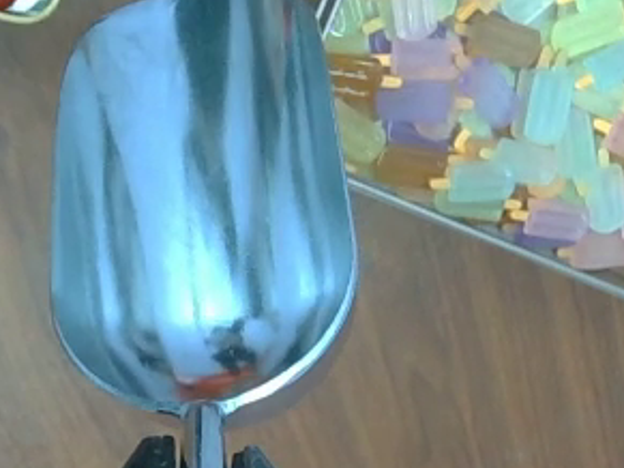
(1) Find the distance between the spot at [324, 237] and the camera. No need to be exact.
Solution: Somewhere near 15 cm.
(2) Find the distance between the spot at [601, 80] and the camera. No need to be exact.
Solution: Somewhere near 34 cm.
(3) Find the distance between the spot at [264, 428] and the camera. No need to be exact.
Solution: Somewhere near 36 cm.
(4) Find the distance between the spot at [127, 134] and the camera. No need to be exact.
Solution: Somewhere near 16 cm.
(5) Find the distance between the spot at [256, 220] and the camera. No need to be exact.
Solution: Somewhere near 15 cm.
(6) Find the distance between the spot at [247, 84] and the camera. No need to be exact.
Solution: Somewhere near 16 cm.
